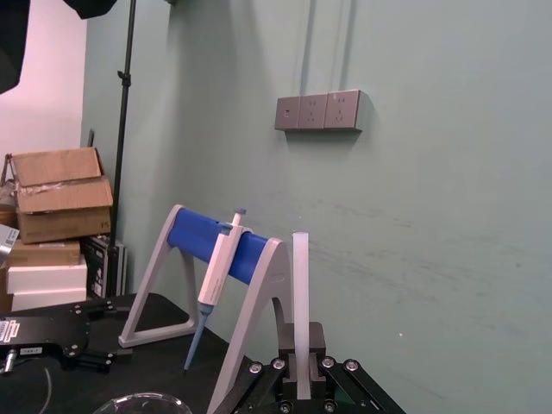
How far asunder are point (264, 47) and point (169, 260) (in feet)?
3.006

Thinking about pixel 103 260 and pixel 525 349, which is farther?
pixel 103 260

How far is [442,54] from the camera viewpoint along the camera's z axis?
66.7 centimetres

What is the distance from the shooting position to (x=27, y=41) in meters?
2.032

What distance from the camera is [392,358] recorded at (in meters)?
0.729

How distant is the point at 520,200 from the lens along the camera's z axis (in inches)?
22.62

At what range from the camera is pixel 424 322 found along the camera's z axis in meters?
0.682

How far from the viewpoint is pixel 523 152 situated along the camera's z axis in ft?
1.885

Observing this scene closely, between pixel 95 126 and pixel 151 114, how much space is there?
799 millimetres

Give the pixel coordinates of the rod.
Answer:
[300, 284]

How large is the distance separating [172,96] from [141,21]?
1.808 feet

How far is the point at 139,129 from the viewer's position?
163.7cm

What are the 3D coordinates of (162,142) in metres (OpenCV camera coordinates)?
(-0.505, -0.302, 1.466)

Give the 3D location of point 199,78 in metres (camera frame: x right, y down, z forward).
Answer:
(-0.300, -0.503, 1.272)

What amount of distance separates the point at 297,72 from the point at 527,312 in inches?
29.90

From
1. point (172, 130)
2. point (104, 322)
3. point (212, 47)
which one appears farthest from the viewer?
point (172, 130)

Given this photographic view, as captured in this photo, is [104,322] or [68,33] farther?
[68,33]

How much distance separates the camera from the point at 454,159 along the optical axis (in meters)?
0.649
